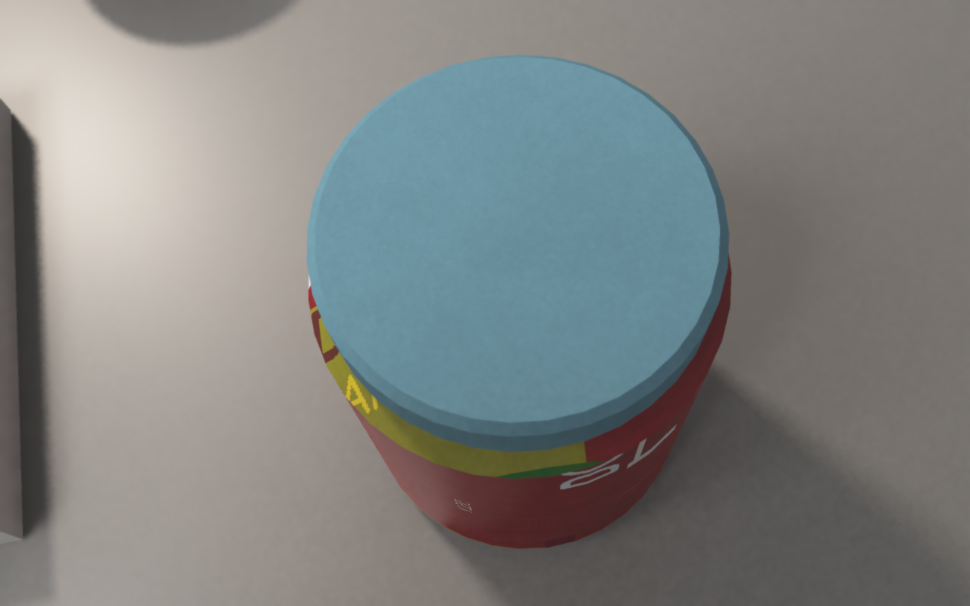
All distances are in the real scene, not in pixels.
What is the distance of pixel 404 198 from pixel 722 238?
60 millimetres

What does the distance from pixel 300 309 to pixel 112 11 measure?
135mm

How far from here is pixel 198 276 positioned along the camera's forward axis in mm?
317

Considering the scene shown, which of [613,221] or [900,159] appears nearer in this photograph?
[613,221]

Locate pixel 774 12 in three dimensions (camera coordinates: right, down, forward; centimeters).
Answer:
(9.6, -9.7, 34.3)

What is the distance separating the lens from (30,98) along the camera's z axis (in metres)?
0.34

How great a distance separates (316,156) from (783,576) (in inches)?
7.43

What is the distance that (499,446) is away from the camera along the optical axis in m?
0.19

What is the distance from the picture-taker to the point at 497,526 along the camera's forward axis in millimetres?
246

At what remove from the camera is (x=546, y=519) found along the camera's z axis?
0.775 ft

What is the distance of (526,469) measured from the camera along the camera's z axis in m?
0.19

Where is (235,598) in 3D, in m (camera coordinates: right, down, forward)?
(-0.068, 0.080, 0.280)

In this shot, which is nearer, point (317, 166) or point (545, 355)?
point (545, 355)

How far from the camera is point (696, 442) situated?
0.951 feet

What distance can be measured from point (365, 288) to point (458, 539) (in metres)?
0.12

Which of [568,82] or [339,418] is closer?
[568,82]

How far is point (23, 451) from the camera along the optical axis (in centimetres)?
29.9
